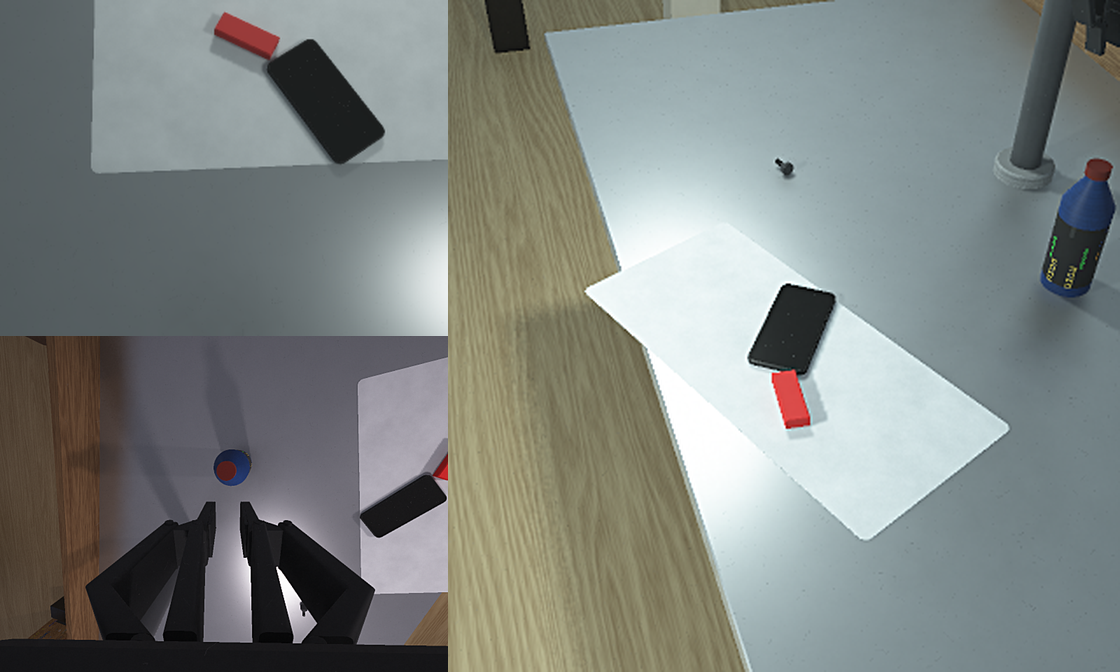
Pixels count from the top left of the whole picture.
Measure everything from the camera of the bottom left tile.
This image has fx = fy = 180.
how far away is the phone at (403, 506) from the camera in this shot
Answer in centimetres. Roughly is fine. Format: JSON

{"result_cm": 40}

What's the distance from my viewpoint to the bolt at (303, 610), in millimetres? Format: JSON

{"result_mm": 510}

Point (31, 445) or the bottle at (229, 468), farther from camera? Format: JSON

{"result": "point (31, 445)"}

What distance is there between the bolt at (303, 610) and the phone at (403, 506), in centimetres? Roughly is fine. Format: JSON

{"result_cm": 35}

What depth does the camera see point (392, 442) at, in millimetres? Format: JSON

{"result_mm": 383}

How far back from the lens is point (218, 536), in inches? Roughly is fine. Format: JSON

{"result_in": 20}

